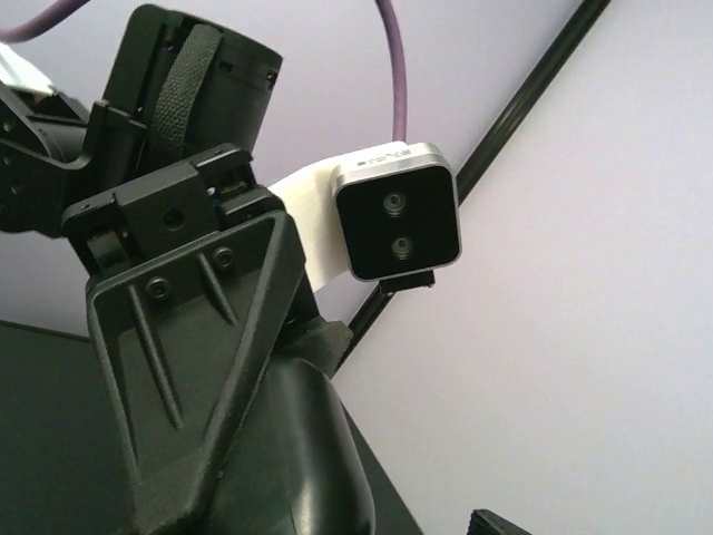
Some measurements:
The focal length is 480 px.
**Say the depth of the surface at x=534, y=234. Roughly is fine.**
0.82 m

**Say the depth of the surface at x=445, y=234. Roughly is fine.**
0.19 m

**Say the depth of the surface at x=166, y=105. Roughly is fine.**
0.20 m

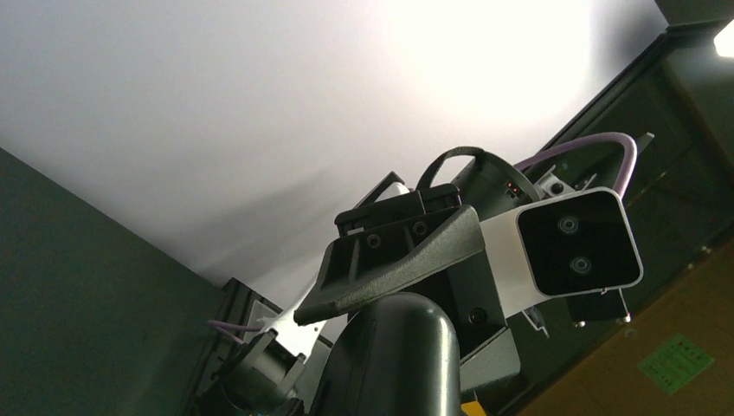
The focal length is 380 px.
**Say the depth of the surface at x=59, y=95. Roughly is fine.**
0.58 m

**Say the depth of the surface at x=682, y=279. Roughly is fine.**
3.03 m

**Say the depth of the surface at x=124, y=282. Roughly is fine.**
0.55 m

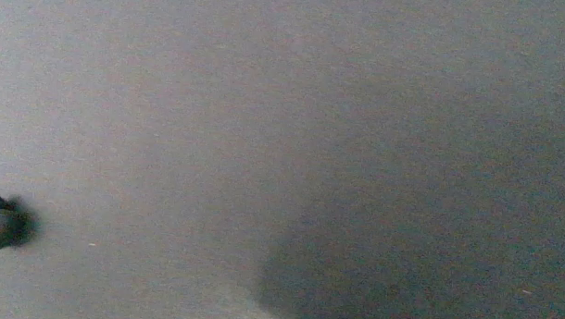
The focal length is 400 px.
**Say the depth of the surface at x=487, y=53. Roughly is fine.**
0.12 m

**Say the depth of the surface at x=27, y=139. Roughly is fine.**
0.19 m

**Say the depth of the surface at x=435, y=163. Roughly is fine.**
0.12 m

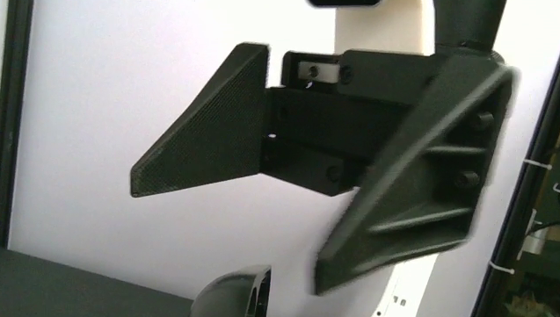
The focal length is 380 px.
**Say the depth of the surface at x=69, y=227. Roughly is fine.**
0.79 m

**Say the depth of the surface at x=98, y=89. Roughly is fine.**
0.76 m

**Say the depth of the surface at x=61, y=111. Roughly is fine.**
0.78 m

